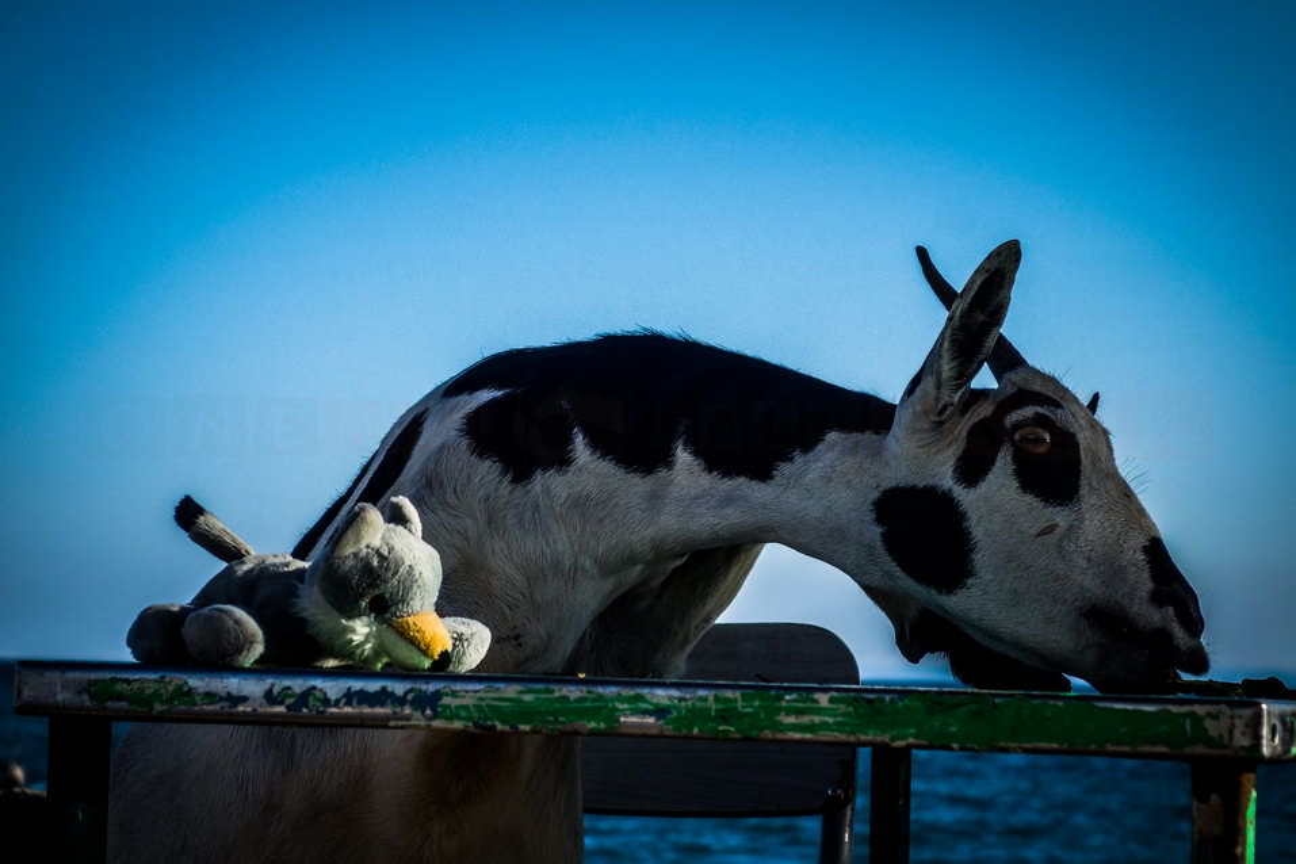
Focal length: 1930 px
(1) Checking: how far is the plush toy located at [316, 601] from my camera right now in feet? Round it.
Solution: Its depth is about 4 feet.
